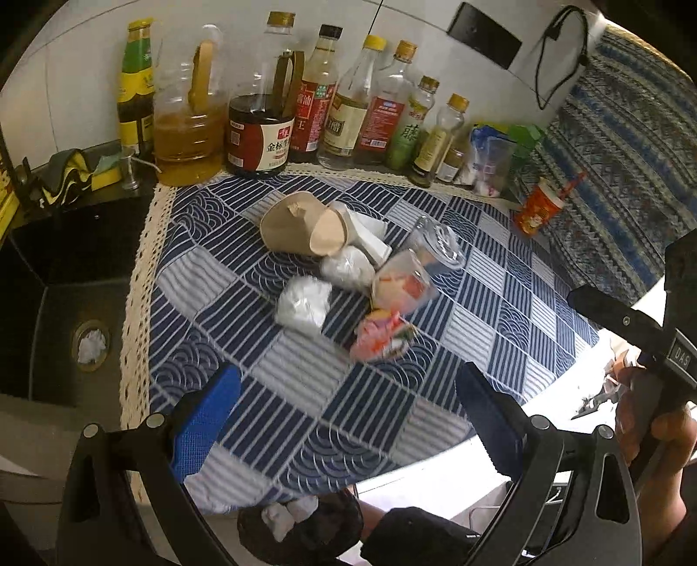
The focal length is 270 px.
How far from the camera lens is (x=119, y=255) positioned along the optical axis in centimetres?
23.5

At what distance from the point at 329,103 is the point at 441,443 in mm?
484

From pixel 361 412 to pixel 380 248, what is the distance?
0.566 ft

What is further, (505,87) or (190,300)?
(505,87)

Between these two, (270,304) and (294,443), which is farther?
(270,304)

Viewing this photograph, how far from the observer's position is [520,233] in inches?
21.12

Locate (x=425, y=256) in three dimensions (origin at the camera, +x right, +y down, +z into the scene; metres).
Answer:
(0.079, -0.037, 0.274)

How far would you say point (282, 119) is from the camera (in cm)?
30.3

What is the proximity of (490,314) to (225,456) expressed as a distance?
373 millimetres

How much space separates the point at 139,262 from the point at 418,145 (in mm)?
499

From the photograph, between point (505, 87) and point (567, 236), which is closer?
point (505, 87)

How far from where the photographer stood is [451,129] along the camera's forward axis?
1.282ft

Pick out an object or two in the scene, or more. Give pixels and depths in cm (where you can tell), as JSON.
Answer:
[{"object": "blue checked tablecloth", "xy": [305, 405], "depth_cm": 22.4}, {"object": "brown paper cup", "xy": [301, 224], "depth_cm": 24.3}, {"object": "black-lined bin", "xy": [301, 527]}, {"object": "orange paper cup", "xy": [538, 209], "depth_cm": 48.5}, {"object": "pink wrapper", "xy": [379, 338], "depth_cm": 23.8}, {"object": "black sink", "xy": [65, 305]}]

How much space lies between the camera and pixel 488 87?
39.1cm

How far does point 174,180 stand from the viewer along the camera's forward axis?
30.9cm

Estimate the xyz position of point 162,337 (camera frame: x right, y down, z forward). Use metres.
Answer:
(-0.179, 0.045, 0.209)

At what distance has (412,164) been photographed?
472 mm

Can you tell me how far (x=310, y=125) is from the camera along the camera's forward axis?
0.363m
